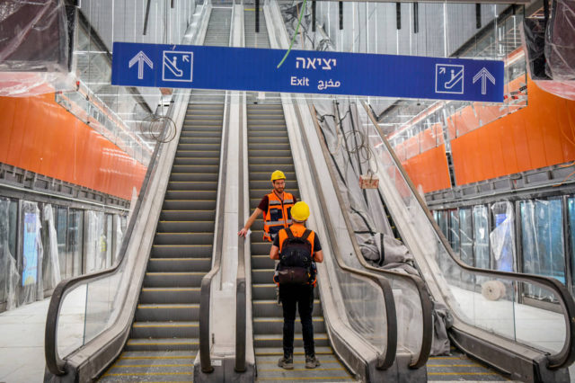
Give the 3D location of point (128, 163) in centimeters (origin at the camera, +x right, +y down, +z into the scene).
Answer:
(-451, -80, 1316)

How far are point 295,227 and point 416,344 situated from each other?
153 centimetres

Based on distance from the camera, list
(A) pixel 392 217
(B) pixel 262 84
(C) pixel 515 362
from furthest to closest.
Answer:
(A) pixel 392 217, (B) pixel 262 84, (C) pixel 515 362

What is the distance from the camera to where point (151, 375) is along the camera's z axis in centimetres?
429

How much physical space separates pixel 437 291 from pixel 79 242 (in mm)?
8399

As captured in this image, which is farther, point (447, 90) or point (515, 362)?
point (447, 90)

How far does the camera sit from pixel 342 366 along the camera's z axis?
459 cm

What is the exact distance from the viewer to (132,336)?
5.20m

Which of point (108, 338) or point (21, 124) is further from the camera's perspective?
point (21, 124)

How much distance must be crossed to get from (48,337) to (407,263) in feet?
14.3

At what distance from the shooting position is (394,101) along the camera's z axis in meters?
13.1

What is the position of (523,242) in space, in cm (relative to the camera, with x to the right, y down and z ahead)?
(470, 101, 929)

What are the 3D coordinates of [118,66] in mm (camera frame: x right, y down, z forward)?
(-2310, -1710, 6352)

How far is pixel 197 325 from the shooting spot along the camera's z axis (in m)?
5.29

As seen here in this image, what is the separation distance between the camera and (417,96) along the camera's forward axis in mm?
6703

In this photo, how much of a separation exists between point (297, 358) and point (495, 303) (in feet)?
6.96

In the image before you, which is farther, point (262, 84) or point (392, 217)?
point (392, 217)

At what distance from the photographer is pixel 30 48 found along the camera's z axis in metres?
4.66

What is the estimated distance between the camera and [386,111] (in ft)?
49.3

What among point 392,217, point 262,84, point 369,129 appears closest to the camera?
point 262,84

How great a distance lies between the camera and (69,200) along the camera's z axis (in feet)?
32.3

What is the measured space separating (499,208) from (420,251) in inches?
161

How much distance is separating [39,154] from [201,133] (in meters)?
3.35
